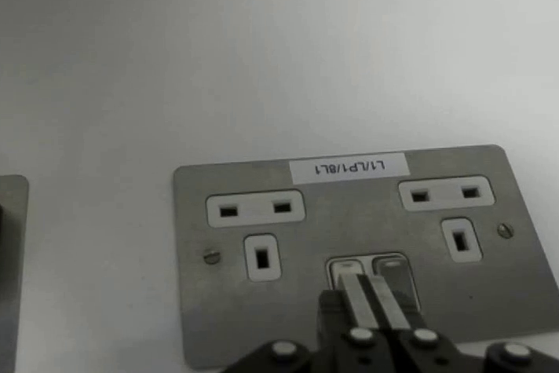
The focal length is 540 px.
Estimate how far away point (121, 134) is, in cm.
23.5
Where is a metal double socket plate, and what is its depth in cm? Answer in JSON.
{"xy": [233, 325], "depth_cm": 19.9}
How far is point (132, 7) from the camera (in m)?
0.268
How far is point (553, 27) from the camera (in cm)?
27.5
